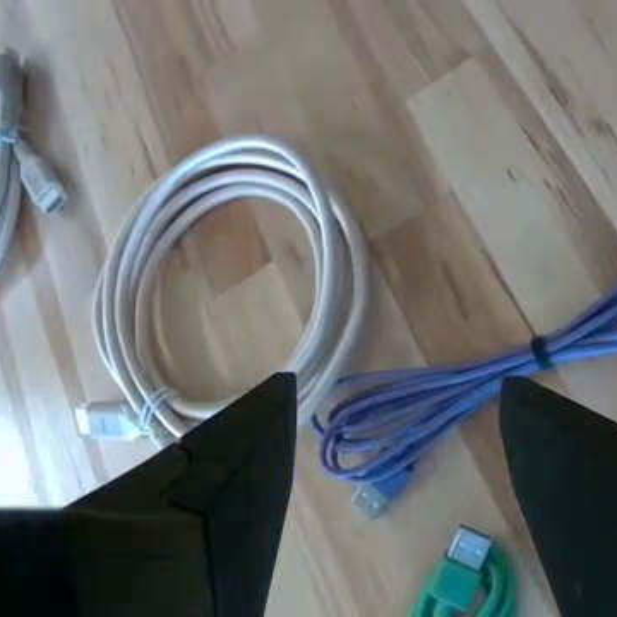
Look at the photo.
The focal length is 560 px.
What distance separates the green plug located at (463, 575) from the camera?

19.8 centimeters, roughly.

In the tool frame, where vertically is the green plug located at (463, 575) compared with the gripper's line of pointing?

Estimate: 10.0 centimeters down.

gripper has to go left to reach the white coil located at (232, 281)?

Yes.

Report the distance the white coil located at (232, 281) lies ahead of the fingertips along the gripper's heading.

I'd say 16.5 centimeters.

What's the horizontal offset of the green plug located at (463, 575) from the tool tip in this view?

Roughly 2.9 centimeters right.

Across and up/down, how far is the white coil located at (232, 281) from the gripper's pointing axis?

The gripper should go 7.1 centimeters left and 2.3 centimeters down.

